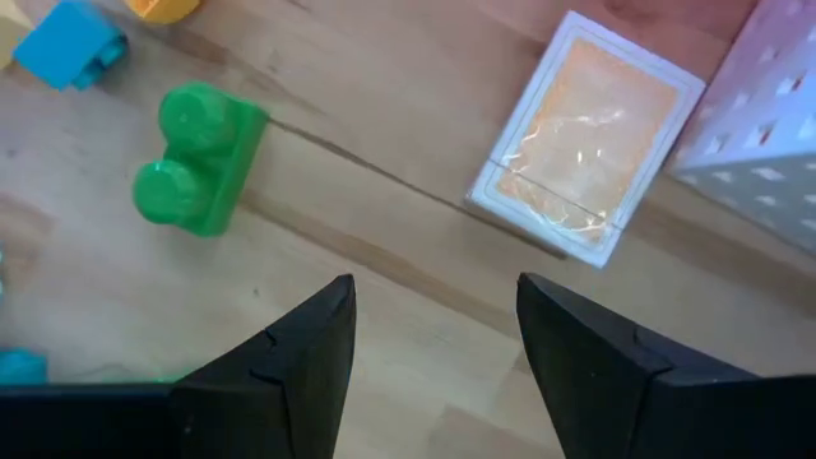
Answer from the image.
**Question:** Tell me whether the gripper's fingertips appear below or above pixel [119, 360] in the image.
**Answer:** The gripper's fingertips appear above pixel [119, 360] in the image.

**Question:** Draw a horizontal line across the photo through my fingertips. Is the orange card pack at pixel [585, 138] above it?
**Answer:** Yes.

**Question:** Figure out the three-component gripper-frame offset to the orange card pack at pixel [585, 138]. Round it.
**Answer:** Roughly 0.06 m right, 0.03 m up and 0.08 m forward.

